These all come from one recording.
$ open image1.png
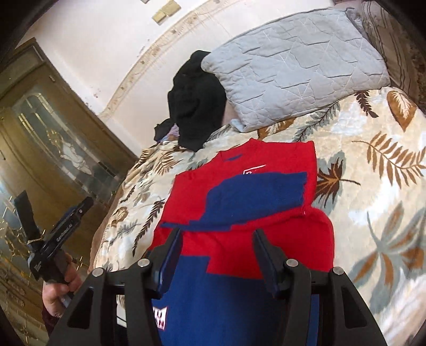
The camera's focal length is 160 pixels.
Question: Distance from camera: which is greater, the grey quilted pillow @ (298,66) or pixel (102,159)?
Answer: pixel (102,159)

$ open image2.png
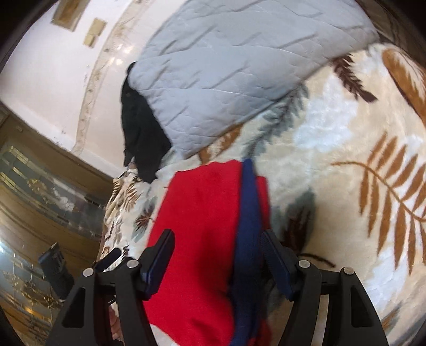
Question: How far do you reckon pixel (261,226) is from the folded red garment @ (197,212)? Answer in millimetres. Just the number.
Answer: 82

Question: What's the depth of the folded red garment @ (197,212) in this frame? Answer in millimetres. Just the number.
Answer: 203

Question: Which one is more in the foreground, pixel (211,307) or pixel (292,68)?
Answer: pixel (211,307)

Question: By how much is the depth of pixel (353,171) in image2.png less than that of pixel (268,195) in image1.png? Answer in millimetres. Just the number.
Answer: 153

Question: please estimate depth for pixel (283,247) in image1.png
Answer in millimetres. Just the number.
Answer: 219

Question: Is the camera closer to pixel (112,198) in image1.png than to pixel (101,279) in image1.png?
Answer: nope

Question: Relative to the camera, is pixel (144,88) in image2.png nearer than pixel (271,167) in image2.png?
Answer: nope

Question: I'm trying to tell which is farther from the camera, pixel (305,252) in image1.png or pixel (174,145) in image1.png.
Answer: pixel (174,145) in image1.png

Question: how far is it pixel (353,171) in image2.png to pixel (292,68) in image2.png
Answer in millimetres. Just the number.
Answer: 187

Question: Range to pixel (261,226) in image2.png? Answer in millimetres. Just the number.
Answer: 162

